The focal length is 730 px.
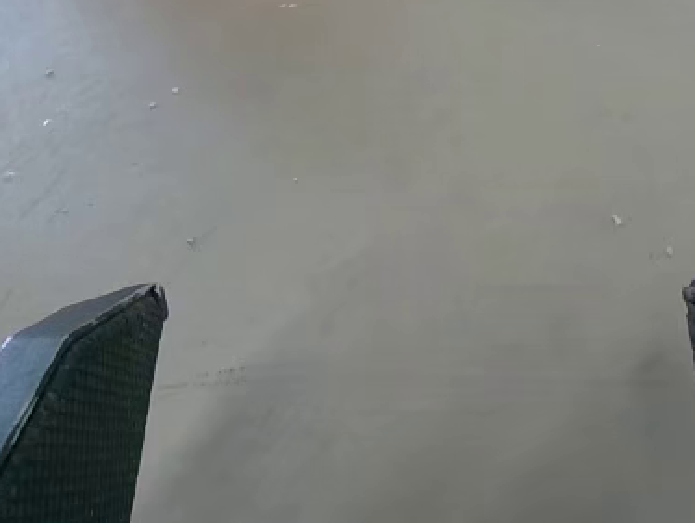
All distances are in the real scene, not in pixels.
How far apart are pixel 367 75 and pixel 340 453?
105 mm

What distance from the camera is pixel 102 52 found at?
0.215m

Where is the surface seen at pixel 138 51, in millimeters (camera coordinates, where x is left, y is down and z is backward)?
(61, -61, -213)

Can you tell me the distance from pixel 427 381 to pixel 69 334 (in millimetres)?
65

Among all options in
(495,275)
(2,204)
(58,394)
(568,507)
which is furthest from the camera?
(2,204)

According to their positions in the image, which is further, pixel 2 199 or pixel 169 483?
pixel 2 199

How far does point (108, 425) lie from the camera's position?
8.1cm

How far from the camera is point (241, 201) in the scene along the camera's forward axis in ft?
0.529

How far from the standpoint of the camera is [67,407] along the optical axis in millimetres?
72

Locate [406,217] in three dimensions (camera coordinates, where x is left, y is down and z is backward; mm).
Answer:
(-12, -9, -150)

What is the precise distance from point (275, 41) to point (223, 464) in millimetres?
128

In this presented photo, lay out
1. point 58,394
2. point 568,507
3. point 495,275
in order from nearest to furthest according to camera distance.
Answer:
point 58,394 < point 568,507 < point 495,275

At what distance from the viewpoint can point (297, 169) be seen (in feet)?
0.542

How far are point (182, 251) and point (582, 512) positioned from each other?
9.3cm

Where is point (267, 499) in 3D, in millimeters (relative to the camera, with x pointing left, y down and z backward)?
(12, 36, -112)

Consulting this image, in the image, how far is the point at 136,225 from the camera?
6.36 inches

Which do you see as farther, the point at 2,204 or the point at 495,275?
the point at 2,204

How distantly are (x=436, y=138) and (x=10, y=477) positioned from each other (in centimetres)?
12.3

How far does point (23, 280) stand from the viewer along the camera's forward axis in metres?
0.155

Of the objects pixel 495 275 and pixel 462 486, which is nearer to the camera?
pixel 462 486

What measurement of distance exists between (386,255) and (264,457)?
0.154 feet

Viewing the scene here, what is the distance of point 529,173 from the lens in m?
0.153

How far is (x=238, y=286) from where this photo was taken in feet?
0.475
